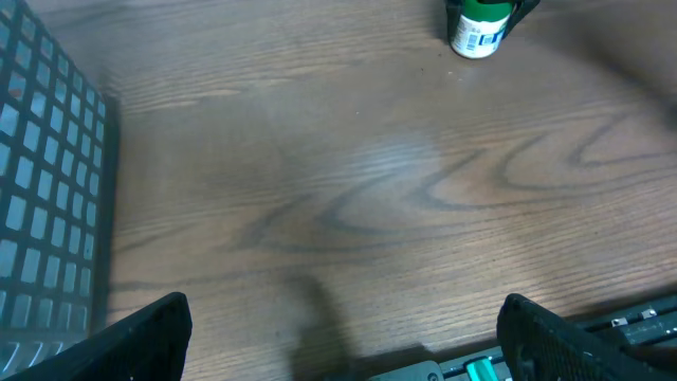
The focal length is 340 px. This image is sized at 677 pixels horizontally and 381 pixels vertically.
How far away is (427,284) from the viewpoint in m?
0.365

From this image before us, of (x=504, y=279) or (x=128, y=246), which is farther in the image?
(x=128, y=246)

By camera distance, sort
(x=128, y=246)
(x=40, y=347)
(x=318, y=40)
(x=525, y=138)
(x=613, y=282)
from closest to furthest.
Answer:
(x=40, y=347) < (x=613, y=282) < (x=128, y=246) < (x=525, y=138) < (x=318, y=40)

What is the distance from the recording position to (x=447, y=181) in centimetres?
41.1

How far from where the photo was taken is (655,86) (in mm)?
452

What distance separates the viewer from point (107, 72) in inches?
20.00

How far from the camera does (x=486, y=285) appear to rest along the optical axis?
0.361m

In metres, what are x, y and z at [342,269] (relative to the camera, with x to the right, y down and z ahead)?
(0.001, 0.086, 0.375)

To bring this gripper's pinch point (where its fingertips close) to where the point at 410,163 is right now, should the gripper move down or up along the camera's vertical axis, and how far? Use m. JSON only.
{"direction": "up", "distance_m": 0.067}

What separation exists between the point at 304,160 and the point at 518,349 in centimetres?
36.7

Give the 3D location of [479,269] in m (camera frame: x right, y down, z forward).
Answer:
(0.149, 0.085, 0.368)

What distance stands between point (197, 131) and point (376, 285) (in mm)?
304

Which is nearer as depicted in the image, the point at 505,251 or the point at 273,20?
the point at 505,251

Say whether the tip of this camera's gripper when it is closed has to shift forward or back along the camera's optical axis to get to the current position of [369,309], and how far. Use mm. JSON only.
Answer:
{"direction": "forward", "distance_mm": 262}

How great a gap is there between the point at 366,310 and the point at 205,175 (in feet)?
0.831

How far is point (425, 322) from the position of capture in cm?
35.0

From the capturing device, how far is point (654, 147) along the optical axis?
416 millimetres

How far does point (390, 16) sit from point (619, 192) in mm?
388

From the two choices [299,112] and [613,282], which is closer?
[613,282]

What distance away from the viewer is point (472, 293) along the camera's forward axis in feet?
1.176

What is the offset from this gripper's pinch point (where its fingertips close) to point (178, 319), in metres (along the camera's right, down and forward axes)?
(-0.042, 0.000, -0.004)

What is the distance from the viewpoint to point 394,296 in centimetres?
36.1

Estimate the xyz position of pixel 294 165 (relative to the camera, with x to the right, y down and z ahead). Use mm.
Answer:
(-58, -31, 429)

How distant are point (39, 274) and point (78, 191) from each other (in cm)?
9.8

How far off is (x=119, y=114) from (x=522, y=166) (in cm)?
53.7

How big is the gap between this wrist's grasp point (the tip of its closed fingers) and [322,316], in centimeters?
27.8

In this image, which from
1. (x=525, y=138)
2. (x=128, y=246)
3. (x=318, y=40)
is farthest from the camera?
(x=318, y=40)
